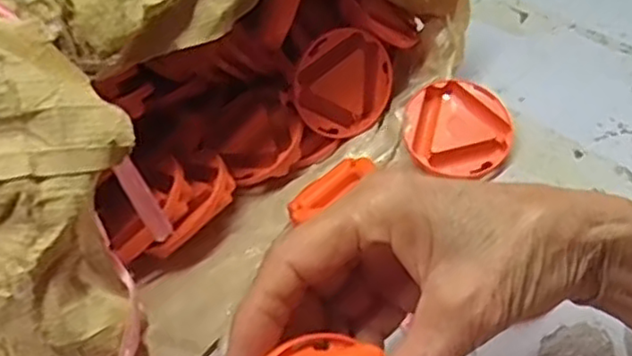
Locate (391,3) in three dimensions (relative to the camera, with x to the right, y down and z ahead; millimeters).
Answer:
(50, -111, 435)

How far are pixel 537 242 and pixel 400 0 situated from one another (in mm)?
253

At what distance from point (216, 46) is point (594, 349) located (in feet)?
0.872

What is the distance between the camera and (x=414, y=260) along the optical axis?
231 millimetres

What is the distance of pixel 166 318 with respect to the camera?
358 mm

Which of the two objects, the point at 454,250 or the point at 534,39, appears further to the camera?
the point at 534,39

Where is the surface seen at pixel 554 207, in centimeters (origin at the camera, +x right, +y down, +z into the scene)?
(8.1, 1.0, 22.2)

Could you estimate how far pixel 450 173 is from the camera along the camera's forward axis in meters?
0.379

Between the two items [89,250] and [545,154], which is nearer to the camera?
[89,250]

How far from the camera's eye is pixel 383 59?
416mm

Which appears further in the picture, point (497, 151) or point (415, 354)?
point (497, 151)

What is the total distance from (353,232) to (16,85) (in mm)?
107

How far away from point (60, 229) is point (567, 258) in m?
0.158

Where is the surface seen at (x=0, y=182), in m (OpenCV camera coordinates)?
(-0.084, 0.002, 0.203)

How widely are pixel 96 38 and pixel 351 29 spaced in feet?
0.465

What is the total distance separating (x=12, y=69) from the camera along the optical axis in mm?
205

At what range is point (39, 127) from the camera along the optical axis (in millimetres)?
205

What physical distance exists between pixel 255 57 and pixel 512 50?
181 millimetres

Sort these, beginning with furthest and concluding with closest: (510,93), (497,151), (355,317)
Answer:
(510,93)
(497,151)
(355,317)

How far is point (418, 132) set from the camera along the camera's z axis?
389mm

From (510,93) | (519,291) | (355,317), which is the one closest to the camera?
(519,291)

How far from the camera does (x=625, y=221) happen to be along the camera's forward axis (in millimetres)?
229

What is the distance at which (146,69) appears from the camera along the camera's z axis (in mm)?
411
